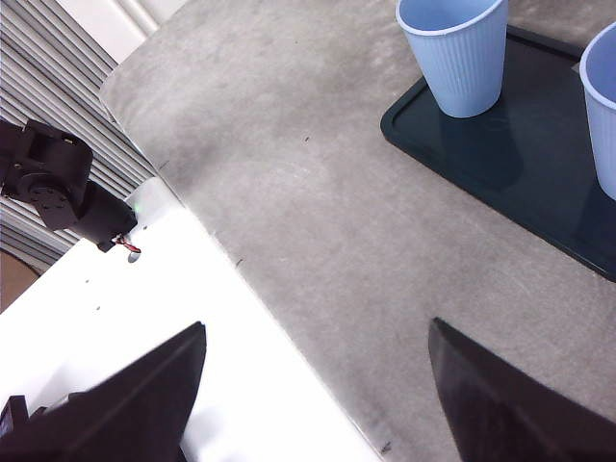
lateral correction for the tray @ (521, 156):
right
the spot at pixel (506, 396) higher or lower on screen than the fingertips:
lower
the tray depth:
14.1 inches
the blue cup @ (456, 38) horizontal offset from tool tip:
right: 4.0 inches
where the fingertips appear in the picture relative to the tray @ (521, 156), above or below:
below
